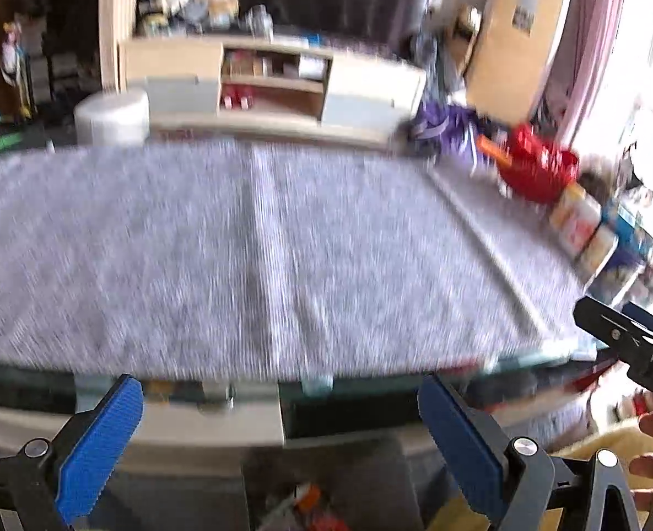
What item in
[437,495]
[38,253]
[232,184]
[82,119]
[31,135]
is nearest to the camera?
[38,253]

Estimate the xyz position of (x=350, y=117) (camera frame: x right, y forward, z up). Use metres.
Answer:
(0.137, 1.600, 0.745)

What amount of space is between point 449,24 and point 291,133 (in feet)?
4.11

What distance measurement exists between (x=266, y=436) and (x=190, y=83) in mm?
1541

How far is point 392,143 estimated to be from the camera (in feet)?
5.69

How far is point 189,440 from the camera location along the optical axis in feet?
1.06

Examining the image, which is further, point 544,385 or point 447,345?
point 544,385

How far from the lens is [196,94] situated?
1.38 meters

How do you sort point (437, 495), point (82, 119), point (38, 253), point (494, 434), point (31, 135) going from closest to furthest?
point (494, 434) < point (38, 253) < point (437, 495) < point (82, 119) < point (31, 135)

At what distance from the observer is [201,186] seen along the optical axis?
1.315 feet

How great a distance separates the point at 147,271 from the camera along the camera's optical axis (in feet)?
0.92

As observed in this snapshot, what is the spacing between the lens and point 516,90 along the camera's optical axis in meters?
1.60

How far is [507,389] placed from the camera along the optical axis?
1.692ft

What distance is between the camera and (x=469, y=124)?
5.421 ft

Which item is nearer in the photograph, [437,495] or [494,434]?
[494,434]

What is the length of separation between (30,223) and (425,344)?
45.0cm

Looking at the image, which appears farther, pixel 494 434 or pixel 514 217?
pixel 514 217

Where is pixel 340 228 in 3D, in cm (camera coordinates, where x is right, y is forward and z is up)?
(1.6, 39.3, 4.3)

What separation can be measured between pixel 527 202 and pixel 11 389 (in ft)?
3.15

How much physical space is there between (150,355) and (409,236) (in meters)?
0.32

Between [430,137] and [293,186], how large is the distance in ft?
4.68

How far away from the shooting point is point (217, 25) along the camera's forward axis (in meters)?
1.37

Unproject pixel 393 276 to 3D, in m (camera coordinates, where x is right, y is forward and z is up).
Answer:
(0.070, 0.351, -0.011)
